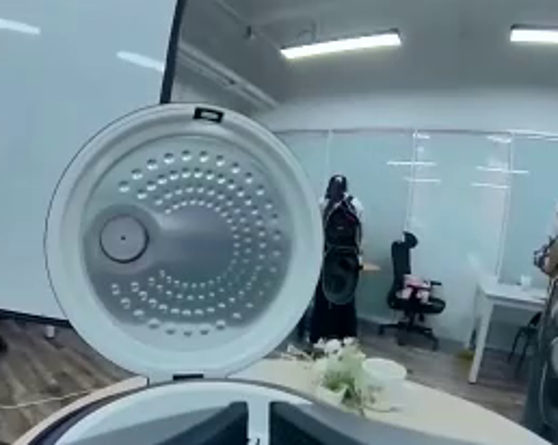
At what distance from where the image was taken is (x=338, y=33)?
3846 millimetres

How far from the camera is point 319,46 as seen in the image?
298.9 cm

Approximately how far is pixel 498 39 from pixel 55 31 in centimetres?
438.1

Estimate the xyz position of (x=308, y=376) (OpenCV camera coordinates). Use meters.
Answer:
(0.074, 0.371, 0.734)

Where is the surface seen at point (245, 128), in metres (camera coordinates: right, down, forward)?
(-0.032, -0.093, 0.314)

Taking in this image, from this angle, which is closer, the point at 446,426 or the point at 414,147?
the point at 446,426

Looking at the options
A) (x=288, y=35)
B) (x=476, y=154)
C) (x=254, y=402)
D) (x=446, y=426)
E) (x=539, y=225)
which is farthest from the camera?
(x=288, y=35)

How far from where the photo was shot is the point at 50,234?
0.24m

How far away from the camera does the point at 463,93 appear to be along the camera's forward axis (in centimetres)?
344.5

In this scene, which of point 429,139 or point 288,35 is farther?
point 288,35

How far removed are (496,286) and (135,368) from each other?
10.328 feet

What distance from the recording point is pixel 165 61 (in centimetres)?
65.1

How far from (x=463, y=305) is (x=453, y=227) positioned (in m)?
0.87

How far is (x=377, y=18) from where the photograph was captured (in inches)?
135.44

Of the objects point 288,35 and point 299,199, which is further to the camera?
point 288,35

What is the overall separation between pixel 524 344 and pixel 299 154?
3451 millimetres

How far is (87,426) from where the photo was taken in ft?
0.63

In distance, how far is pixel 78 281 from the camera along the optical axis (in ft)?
0.84

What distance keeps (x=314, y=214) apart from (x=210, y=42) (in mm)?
4076

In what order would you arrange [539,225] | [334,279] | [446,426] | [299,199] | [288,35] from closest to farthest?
[299,199], [446,426], [334,279], [539,225], [288,35]

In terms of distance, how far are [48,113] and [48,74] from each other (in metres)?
0.09

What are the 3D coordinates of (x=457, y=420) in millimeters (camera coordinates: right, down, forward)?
(394, 420, 593)

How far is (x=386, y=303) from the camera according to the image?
3725 millimetres
